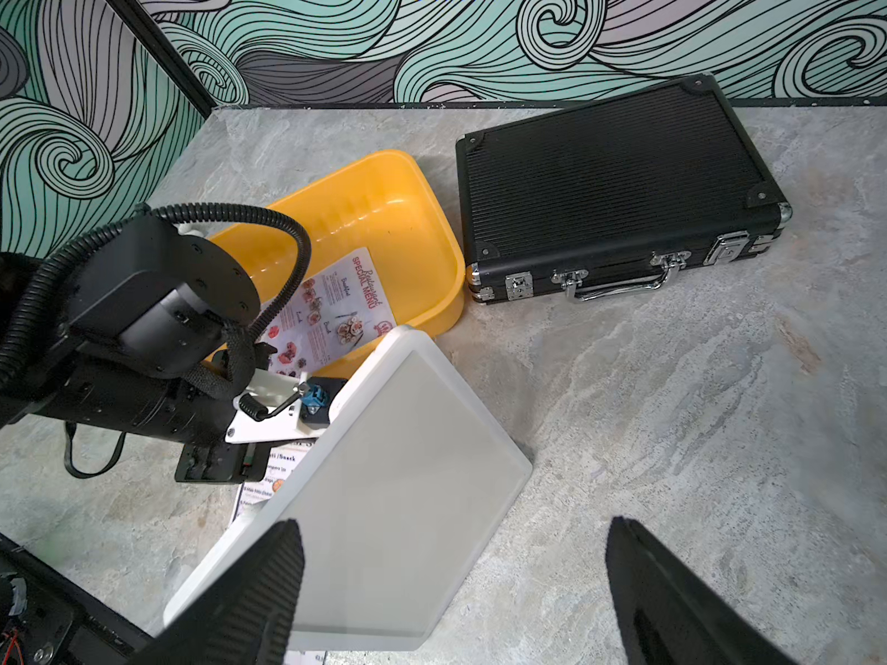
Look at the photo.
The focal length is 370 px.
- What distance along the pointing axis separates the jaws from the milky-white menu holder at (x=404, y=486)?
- The along-axis distance from the fingertips to the milky-white menu holder at (x=404, y=486) works out to 10.5 centimeters.
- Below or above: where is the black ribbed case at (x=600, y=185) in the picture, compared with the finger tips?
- The black ribbed case at (x=600, y=185) appears above the finger tips in the picture.
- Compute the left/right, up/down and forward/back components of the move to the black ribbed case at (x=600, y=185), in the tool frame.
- In the end effector's own frame, reaching the black ribbed case at (x=600, y=185) takes a move of 15.8 centimeters to the right, 3.9 centimeters up and 34.6 centimeters forward.
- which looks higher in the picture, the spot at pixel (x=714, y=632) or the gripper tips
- In the picture, the gripper tips appear higher than the spot at pixel (x=714, y=632).
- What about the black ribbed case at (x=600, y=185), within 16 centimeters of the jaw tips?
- no
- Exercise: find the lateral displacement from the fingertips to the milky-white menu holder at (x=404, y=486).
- Lining my fingers up with the milky-white menu holder at (x=404, y=486) takes a sideways move of 2.6 centimeters to the left.
